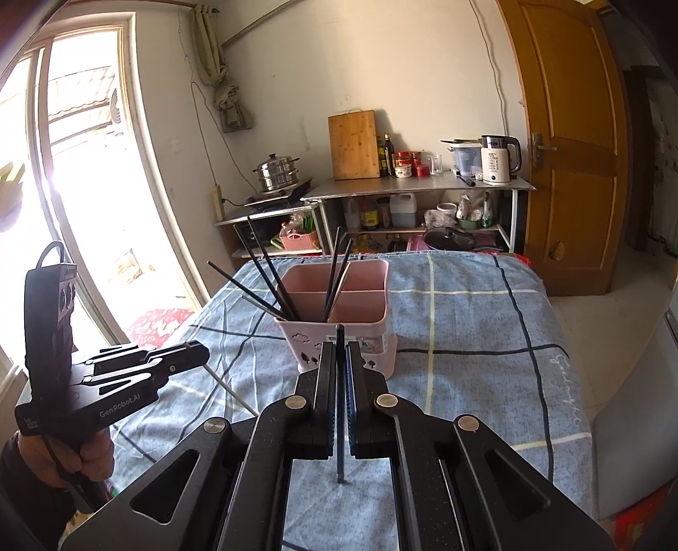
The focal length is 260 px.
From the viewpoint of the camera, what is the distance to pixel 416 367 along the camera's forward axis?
350 mm

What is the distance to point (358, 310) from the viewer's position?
341 mm

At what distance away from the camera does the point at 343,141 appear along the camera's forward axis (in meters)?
1.472

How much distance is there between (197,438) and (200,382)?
419mm

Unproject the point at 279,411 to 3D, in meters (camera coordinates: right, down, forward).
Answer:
(-0.018, 0.039, 0.073)

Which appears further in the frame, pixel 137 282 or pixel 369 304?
pixel 137 282

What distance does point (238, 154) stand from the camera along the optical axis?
1.651m

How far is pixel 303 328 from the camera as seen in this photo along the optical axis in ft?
1.080

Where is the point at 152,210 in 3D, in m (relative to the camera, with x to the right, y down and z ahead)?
(-1.113, -0.447, 1.238)

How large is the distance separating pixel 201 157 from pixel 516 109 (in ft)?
6.563

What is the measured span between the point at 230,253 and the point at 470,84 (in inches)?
76.07

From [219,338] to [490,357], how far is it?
50.0cm

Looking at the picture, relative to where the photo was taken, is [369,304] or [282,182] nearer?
[369,304]

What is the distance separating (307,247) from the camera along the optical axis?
1.483 meters

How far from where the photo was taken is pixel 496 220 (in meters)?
1.357

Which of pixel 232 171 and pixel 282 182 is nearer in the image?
pixel 282 182

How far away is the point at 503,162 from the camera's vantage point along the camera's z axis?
0.916 metres

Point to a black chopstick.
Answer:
(340, 407)
